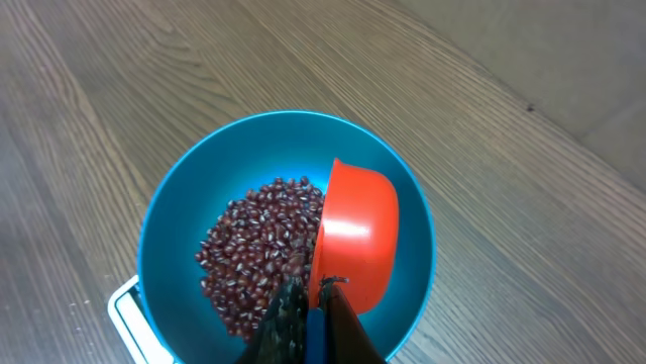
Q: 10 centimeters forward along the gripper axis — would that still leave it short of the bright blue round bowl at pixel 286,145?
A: yes
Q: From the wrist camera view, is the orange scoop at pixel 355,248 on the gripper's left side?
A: no
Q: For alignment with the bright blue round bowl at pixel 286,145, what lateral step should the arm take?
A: 0.026 meters left
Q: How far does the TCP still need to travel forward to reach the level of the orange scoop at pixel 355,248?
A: 0.021 meters
